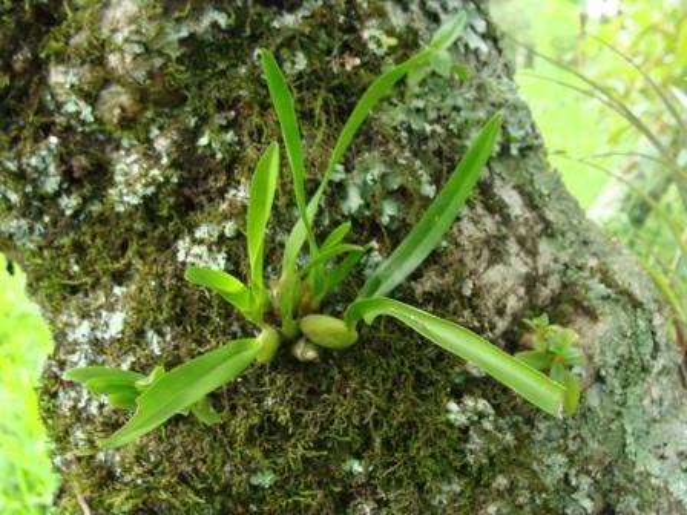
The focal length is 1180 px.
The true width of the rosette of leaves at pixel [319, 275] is 0.230 m.
